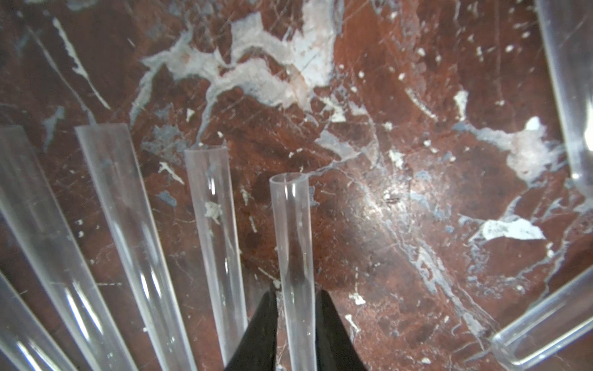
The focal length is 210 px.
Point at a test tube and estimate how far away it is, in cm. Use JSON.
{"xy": [289, 184], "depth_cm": 8.9}
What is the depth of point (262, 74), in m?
0.078
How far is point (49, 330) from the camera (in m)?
0.117
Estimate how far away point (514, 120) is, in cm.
7.9
